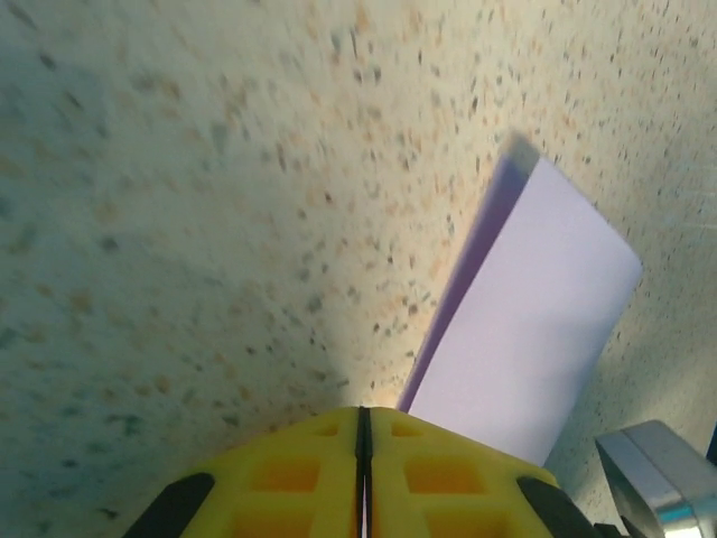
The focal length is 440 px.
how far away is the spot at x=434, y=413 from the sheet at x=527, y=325 about 44 millimeters
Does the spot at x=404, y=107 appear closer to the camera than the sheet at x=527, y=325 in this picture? yes
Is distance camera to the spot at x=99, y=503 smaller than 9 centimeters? yes
